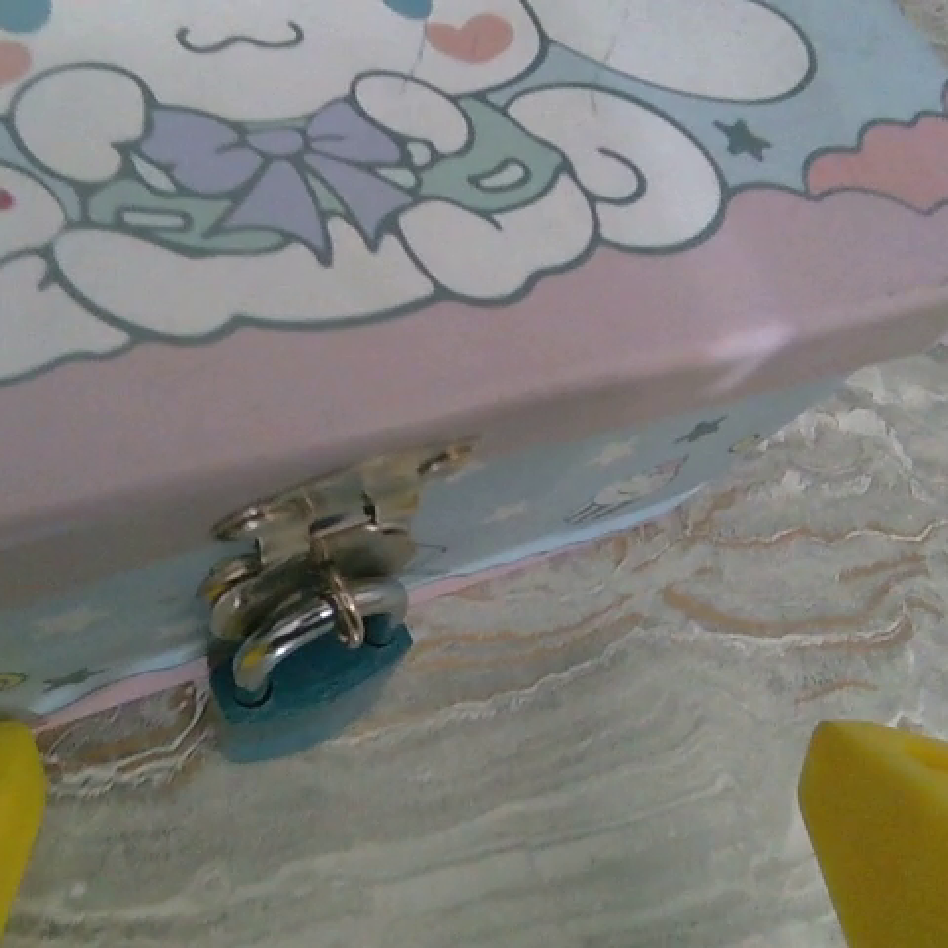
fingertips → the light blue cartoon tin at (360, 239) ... 6.3 centimeters.
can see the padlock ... Yes.
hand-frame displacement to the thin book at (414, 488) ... Not visible.
